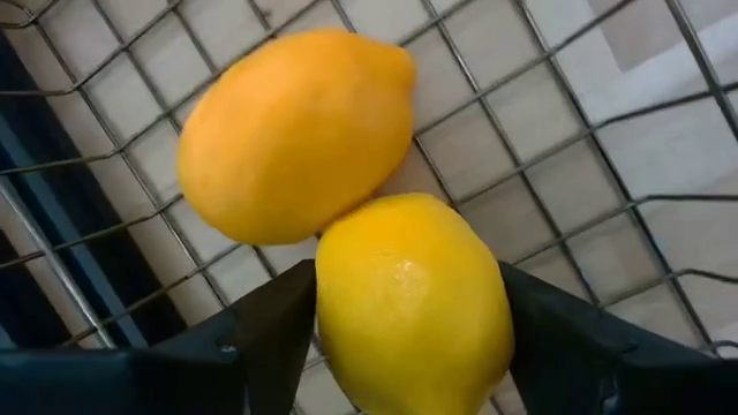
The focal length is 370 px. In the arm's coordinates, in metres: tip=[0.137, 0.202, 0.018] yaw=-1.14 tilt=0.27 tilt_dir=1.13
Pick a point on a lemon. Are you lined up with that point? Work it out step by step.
Lemon: pixel (412, 306)
Where the gripper would land: (407, 276)
Gap right in the picture ≈ 0.004 m
Gap up in the picture ≈ 0.005 m, ignoring height (the point only appears below the landing spot because of the viewpoint)
Picture right, in the arm's axes = (cos(yaw), sin(yaw)) = (cos(-1.14), sin(-1.14)) = (0.418, -0.909)
Picture up, in the arm's axes = (-sin(yaw), cos(yaw)) = (0.909, 0.418)
Move = gap right × picture right + gap up × picture up = 0.004 × (0.418, -0.909) + 0.005 × (0.909, 0.418) = (0.006, -0.002) m
New position = tip + move = (0.137, 0.202) + (0.006, -0.002) = (0.143, 0.200) m
Distance to move = √(0.006² + (-0.002)²) = 0.006 m
Lined up (within 0.02 m)? 0.006 < 0.02, so yes
